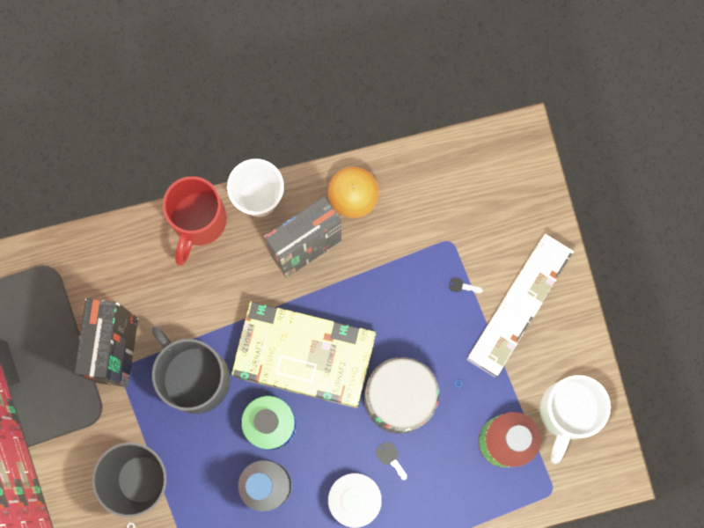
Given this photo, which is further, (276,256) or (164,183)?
(164,183)

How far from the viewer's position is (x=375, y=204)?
1976mm

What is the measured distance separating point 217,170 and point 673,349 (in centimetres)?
86.3

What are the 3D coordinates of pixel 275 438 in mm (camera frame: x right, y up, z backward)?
(-93, -213, -1859)

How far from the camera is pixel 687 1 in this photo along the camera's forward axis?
2753 mm

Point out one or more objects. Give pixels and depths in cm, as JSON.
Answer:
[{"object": "mug", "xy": [574, 411], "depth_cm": 196.8}, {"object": "bottle", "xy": [355, 500], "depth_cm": 180.1}]

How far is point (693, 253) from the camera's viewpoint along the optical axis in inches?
105.89

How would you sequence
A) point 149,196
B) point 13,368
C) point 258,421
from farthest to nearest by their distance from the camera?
point 149,196 > point 13,368 > point 258,421

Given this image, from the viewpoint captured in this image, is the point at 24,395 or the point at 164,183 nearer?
the point at 24,395

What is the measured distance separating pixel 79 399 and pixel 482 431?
519 millimetres

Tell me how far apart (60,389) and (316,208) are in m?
0.42

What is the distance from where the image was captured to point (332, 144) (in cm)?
271.4

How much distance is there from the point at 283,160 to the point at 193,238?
784mm

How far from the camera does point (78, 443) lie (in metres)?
1.96

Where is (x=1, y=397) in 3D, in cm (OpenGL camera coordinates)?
(-40.7, -15.5, -176.5)

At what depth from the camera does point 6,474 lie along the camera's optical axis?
1654 millimetres

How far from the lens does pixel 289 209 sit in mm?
2007

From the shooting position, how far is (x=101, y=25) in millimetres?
2743
